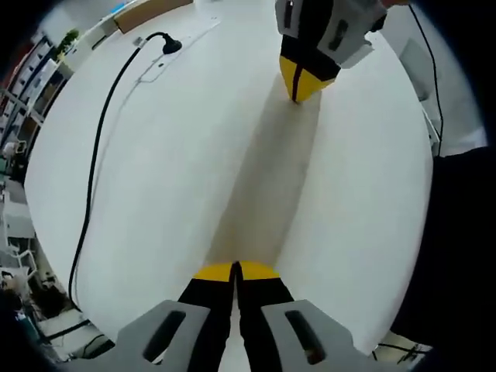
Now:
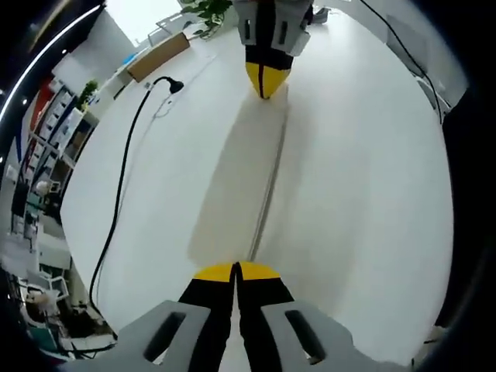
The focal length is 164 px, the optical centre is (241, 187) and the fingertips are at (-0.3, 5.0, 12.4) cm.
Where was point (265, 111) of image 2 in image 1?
[295, 115]
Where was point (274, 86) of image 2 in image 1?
[309, 93]
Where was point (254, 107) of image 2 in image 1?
[281, 107]
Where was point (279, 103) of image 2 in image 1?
[312, 110]
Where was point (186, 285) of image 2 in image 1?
[185, 285]
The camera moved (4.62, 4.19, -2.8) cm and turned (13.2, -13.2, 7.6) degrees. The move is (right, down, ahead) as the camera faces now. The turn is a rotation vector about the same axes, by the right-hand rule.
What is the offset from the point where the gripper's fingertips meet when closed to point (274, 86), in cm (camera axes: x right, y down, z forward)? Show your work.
In image 1: (309, 93)
Lens distortion: large, but it has little effect on this depth
With the camera's turn undone = (309, 93) rotated by (-13.2, 13.2, -7.6) degrees = (337, 120)
Shift in x = 337 - 274 = 63 px
Pixels from centre = 337 - 241 = 96 px
Depth = (focal length * move right - pixels from centre * move ahead) / shift = (164 * 4.62 - 96 * (-2.8)) / 63 = (757.68 - (-268.8)) / 63 = 1026.48 / 63 = 16.3 cm
Right of the camera ≈ 3.9 cm
Down from the camera ≈ -11.9 cm
Offset = (right, down, depth) - fingertips = (3.9, -11.9, 16.3) - (-0.3, 5.0, 12.4) = (4.2, -16.9, 3.9) cm
Is that point where the fingertips would close? no
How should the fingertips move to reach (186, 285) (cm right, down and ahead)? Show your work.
In image 1: (185, 285)
Lens distortion: too large to triangulate
Depth ≈ 15.2 cm
Right of the camera ≈ -6.2 cm
Down from the camera ≈ 10.9 cm
Offset = (right, down, depth) - fingertips = (-6.2, 10.9, 15.2) - (-0.3, 5.0, 12.4) = (-5.9, 5.9, 2.8) cm
Is that point where the fingertips would close? no
